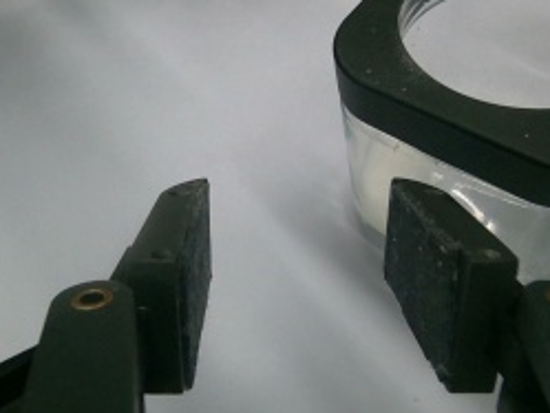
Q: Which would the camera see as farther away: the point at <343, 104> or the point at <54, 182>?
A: the point at <54, 182>
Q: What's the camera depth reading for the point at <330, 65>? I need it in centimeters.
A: 22.7 cm
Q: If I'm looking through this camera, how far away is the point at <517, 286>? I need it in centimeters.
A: 7.2 cm
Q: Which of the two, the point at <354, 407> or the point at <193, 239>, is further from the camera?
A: the point at <354, 407>
